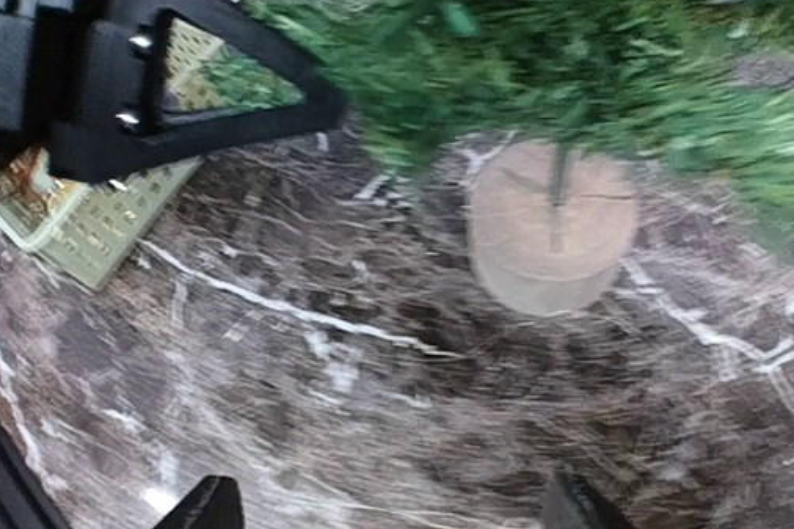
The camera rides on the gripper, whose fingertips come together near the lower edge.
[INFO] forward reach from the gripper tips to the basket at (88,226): 23.4 cm
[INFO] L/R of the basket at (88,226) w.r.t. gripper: Left
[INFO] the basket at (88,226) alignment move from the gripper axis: Left 20.7 cm, down 5.1 cm
